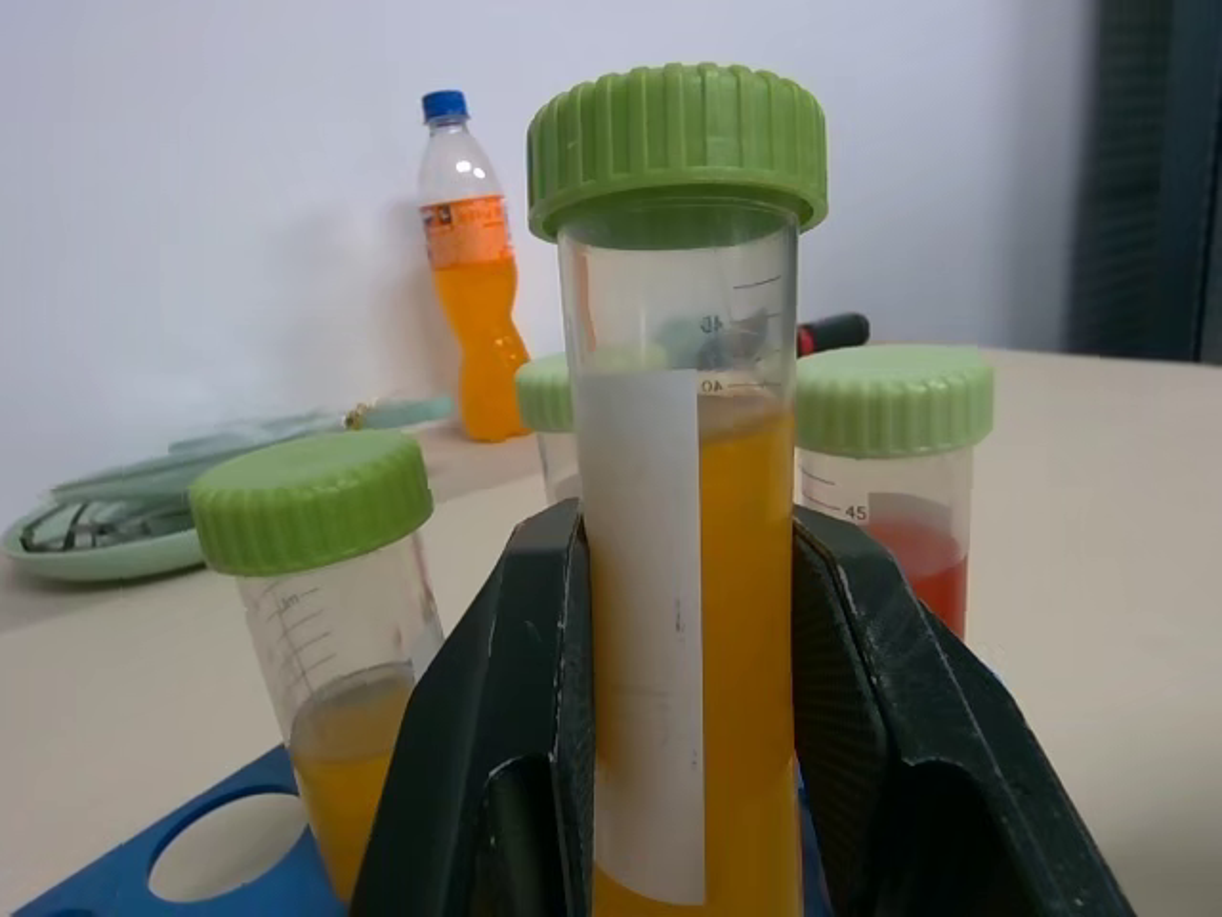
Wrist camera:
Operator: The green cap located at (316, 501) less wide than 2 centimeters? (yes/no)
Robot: No.
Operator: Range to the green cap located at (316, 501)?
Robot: 10.8 centimeters.
